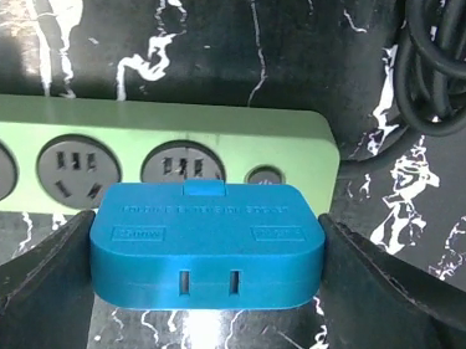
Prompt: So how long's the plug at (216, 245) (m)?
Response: 0.06 meters

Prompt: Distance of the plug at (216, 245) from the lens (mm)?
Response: 124 millimeters

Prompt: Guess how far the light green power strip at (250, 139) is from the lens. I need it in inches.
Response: 8 inches

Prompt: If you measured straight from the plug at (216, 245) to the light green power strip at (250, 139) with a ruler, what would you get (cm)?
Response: 8 centimeters

